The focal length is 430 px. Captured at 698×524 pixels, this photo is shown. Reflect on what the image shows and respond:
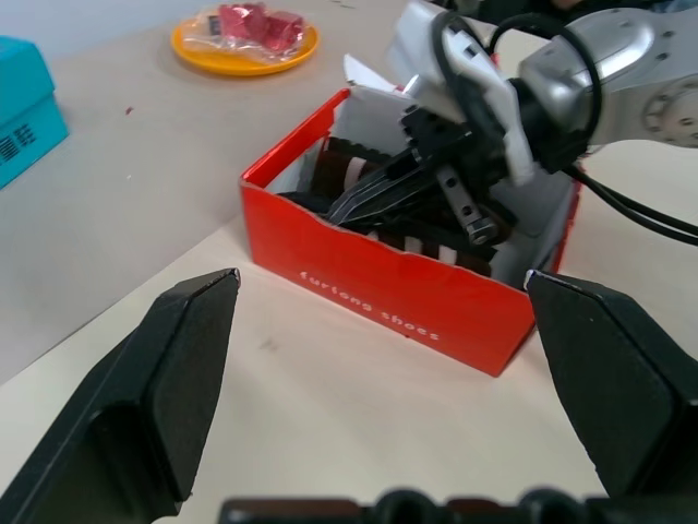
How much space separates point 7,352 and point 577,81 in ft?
1.222

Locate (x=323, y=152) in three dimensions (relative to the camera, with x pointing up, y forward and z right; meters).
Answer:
(0.087, 0.342, -0.021)

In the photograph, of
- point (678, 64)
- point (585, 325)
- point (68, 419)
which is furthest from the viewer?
point (678, 64)

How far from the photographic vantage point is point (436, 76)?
0.632 feet

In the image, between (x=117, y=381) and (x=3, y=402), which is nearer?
(x=117, y=381)

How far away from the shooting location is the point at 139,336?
68 millimetres

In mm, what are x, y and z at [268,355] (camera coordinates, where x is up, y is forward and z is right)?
(-60, 276, -52)

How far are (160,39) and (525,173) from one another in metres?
0.553

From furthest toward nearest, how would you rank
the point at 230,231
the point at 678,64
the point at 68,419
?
the point at 230,231 > the point at 678,64 > the point at 68,419

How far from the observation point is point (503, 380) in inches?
10.68

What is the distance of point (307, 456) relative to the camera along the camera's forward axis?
9.23 inches

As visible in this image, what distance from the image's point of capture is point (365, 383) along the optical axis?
0.266 m

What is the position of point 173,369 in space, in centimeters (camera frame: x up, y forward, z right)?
(-1.7, 6.6, -2.7)

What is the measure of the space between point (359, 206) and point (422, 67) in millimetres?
107

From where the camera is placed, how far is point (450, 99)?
0.660ft

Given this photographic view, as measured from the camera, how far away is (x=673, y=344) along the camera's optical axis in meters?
0.066

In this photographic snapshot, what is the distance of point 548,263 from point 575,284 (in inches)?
7.97

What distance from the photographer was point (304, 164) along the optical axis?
33.3 cm

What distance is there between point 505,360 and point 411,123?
15.4cm

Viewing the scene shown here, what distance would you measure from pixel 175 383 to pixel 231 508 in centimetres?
2.5

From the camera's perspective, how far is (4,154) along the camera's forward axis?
0.363m

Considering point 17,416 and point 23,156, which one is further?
point 23,156

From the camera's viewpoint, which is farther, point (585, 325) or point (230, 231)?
point (230, 231)
